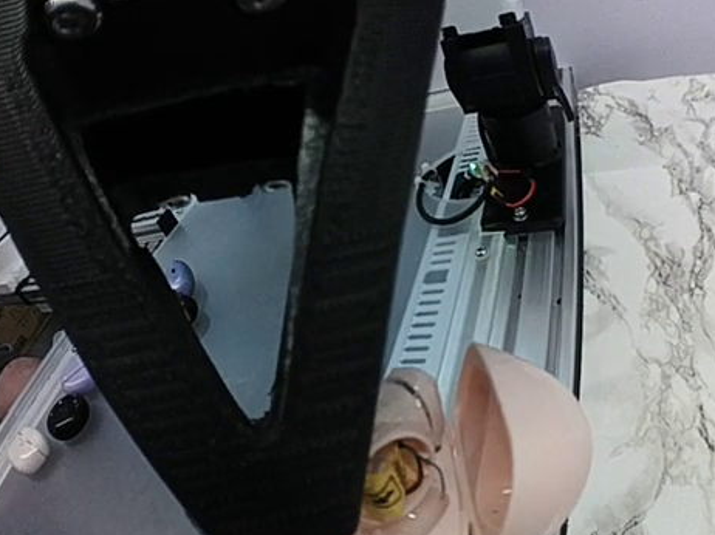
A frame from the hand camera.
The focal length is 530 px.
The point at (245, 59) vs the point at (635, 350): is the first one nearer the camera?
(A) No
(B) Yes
(B) Yes
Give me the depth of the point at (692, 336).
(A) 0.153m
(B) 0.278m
(B) 0.278m
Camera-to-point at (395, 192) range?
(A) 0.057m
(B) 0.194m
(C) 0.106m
(A) 0.057m
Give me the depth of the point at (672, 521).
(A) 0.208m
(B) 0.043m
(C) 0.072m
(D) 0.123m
(A) 0.208m
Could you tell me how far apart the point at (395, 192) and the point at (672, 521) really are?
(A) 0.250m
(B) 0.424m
(A) 0.250m
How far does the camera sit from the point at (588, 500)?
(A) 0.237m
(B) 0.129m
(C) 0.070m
(A) 0.237m
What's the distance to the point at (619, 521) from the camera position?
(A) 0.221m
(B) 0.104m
(A) 0.221m
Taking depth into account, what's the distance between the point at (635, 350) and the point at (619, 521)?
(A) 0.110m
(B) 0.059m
(A) 0.110m
